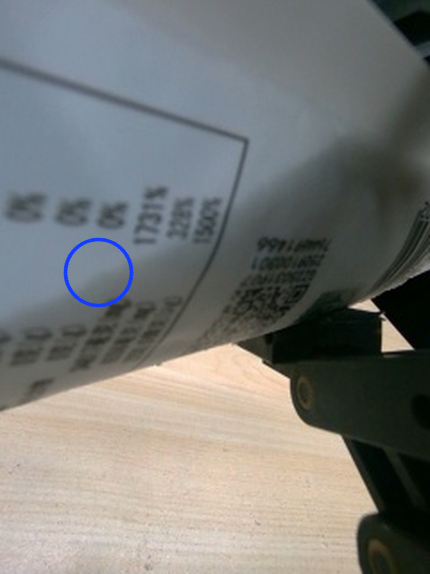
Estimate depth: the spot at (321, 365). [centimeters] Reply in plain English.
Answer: About 7.1 cm from the camera.
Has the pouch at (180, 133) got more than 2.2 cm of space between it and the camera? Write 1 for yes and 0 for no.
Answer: 1
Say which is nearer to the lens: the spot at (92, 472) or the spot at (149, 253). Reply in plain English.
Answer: That's the spot at (149, 253).
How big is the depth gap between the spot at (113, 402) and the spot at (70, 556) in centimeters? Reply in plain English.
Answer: Estimated 6.1 cm.
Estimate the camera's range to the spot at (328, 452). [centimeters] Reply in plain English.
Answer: I'd say 23.1 cm.
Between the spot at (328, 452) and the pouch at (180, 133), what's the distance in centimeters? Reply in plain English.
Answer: Around 22.9 cm.
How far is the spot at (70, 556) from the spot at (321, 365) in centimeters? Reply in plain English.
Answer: Around 12.6 cm.
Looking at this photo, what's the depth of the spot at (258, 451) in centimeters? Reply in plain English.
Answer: I'd say 21.3 cm.
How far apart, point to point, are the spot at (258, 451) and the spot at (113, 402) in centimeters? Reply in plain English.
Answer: They're about 8.1 cm apart.
